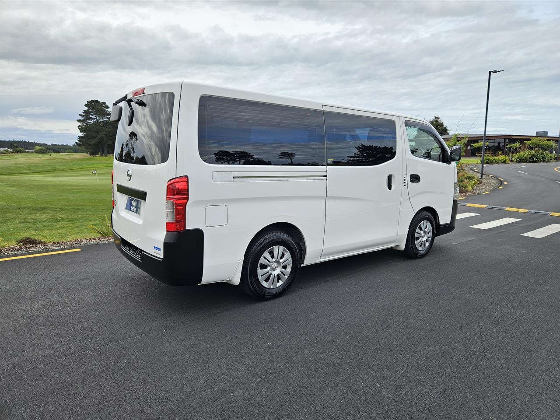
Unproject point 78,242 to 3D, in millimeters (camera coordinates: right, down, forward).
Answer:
(-3539, 574, 6363)

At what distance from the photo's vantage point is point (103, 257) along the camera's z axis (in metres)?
5.44

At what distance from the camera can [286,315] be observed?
11.7ft

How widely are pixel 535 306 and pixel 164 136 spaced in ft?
13.5

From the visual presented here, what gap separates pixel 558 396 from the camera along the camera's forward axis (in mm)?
2383

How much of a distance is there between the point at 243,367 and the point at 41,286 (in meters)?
2.95

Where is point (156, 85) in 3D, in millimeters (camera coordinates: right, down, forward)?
(-1143, -1155, 3354)

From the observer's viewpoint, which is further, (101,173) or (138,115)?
(101,173)

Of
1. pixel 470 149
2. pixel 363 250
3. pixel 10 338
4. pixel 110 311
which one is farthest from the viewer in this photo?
pixel 470 149

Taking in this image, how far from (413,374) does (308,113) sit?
8.78 ft

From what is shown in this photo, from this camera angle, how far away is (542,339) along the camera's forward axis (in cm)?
312

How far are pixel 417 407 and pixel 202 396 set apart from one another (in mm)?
1380

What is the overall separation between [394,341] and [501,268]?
2977mm

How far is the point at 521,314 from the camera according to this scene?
3.61 m

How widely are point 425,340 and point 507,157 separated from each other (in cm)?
4766

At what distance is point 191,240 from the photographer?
319cm

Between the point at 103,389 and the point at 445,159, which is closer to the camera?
the point at 103,389

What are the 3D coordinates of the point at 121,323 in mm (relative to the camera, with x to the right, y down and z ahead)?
(-1477, 1054, 3367)

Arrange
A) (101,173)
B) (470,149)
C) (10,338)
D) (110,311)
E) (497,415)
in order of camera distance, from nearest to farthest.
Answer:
(497,415) < (10,338) < (110,311) < (101,173) < (470,149)

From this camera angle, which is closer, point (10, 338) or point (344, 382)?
point (344, 382)

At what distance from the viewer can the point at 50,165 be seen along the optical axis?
1345 inches

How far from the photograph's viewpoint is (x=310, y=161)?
12.9ft

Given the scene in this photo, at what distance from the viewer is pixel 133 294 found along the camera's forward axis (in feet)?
13.3
